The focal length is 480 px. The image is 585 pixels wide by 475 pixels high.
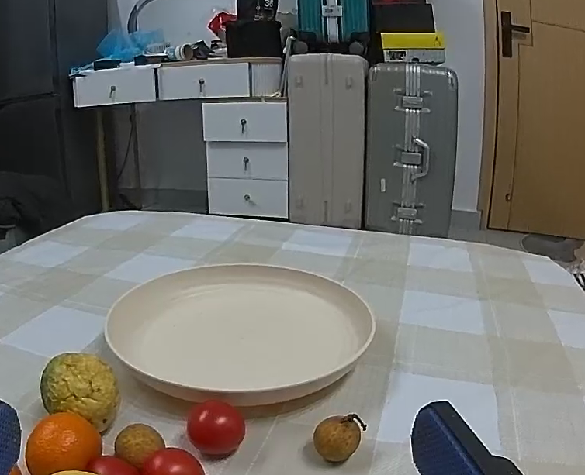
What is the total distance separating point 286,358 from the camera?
32.9 centimetres

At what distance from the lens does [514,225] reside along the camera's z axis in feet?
7.231

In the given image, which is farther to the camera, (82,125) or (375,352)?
(82,125)

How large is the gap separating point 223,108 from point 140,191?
850 millimetres

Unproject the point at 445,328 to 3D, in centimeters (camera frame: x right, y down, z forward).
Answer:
(13.2, 7.4, 38.6)

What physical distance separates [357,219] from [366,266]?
137.0 cm

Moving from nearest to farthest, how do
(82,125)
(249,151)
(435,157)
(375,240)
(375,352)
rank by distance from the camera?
(375,352), (375,240), (435,157), (249,151), (82,125)

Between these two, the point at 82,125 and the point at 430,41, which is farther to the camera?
the point at 82,125

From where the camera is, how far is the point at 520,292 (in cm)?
45.9

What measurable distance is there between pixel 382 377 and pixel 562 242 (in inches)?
86.78

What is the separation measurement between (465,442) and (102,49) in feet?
7.835

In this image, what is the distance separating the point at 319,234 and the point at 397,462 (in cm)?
40.6

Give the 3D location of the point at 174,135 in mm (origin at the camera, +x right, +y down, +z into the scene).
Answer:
(-585, -525, 2321)

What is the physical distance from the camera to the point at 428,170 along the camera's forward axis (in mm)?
1720

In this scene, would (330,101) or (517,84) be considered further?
(517,84)

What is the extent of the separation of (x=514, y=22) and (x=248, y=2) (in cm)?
123.7

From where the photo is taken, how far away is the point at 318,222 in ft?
6.262

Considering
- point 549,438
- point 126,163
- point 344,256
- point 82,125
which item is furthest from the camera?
point 126,163

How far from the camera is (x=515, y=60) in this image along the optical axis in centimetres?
197.0

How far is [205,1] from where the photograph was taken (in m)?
2.105

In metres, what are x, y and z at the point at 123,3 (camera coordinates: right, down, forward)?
(-0.850, -1.280, 2.218)

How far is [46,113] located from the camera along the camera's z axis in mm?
1950

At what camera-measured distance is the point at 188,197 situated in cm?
238.3
